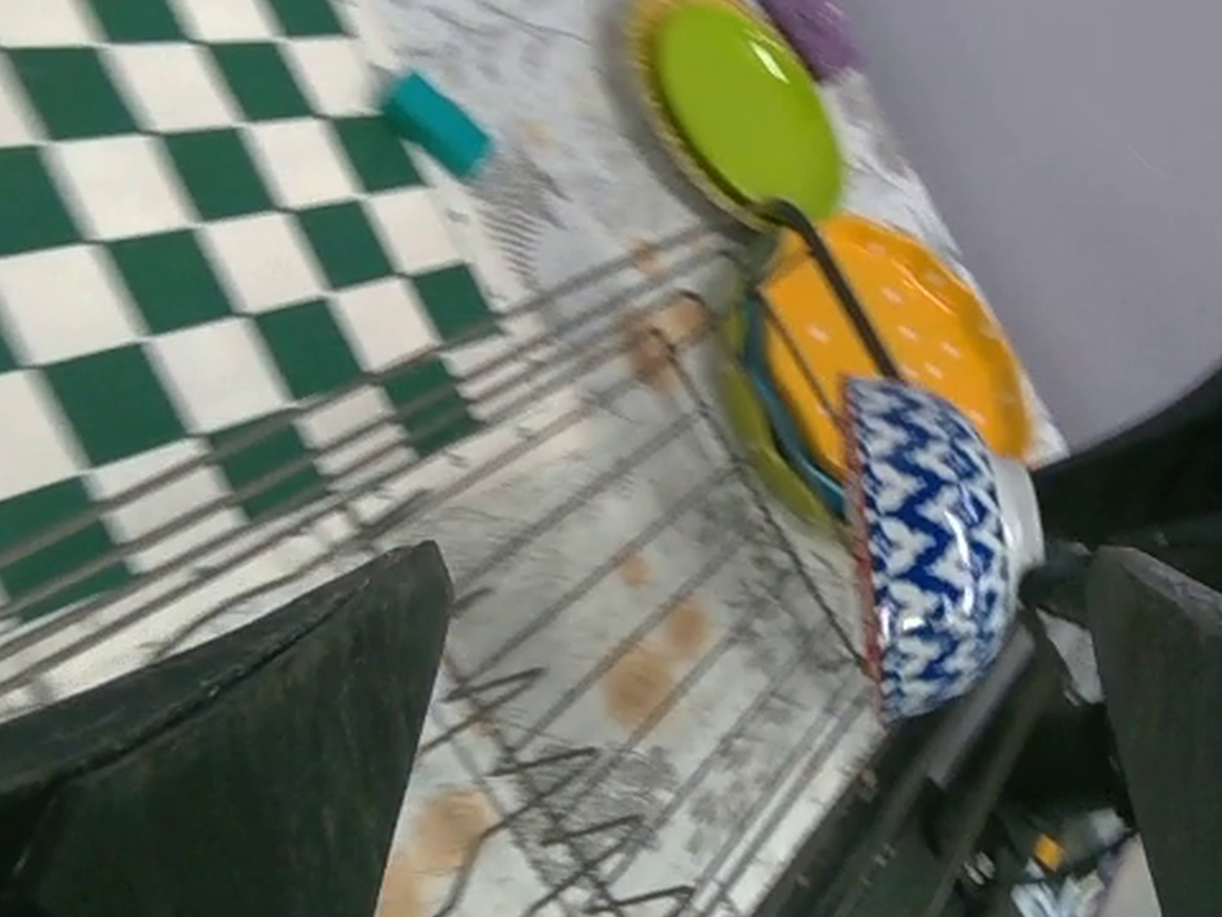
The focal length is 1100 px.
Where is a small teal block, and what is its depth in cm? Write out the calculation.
Pixel: (431, 120)
Endpoints: (393, 91), (480, 161)
Size in pixels = sqrt((480 - 393)**2 + (161 - 91)**2) = 112 px
Actual size ~ 4.6 cm
Depth = focal length * actual size / size in pixels = 1100 * 4.6 / 112 = 45.2 cm
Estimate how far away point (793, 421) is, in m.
0.554
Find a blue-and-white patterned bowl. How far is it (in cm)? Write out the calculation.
Pixel: (940, 497)
Endpoints: (929, 394), (964, 690)
Size in pixels = sqrt((964 - 929)**2 + (690 - 394)**2) = 298 px
Actual size ~ 9.1 cm
Depth = focal length * actual size / size in pixels = 1100 * 9.1 / 298 = 33.6 cm
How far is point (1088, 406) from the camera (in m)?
0.885
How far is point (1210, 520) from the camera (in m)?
0.334
